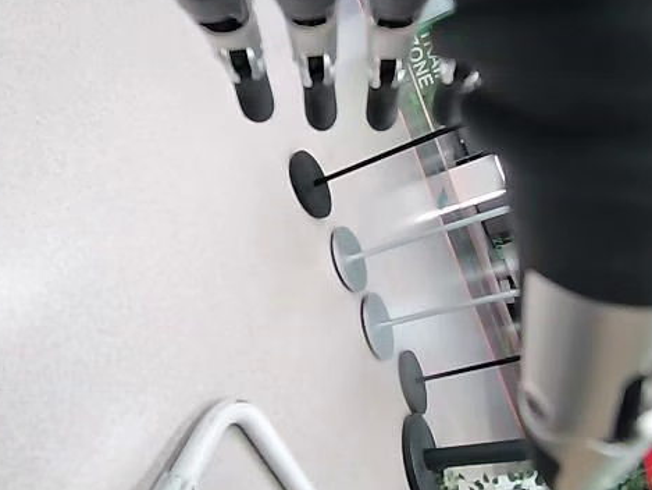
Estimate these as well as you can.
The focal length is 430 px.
Query: Give me the direct distance from pixel (337, 469) to pixel (369, 364).
A) 17.2 cm
B) 41.4 cm
C) 26.7 cm
Result: B) 41.4 cm
Query: If I'm looking through this camera, how far away is pixel (313, 382)?
A) 225.9 cm
B) 52.8 cm
C) 109.2 cm
D) 467.3 cm
Result: C) 109.2 cm
Query: From the camera, how far is pixel (221, 27)?
A) 7.1 cm
B) 15.4 cm
C) 33.3 cm
D) 3.3 cm
Result: B) 15.4 cm
Query: How much extra depth does pixel (337, 469) have over pixel (634, 436)?
A) 50.7 cm
B) 94.6 cm
Result: B) 94.6 cm
Query: I need to know which is nearer the camera, pixel (369, 364) or pixel (605, 70).
A) pixel (369, 364)
B) pixel (605, 70)
Result: B) pixel (605, 70)
Query: So how far away from us is pixel (602, 387) in this picture?
A) 9.3 cm
B) 17.0 cm
Result: A) 9.3 cm
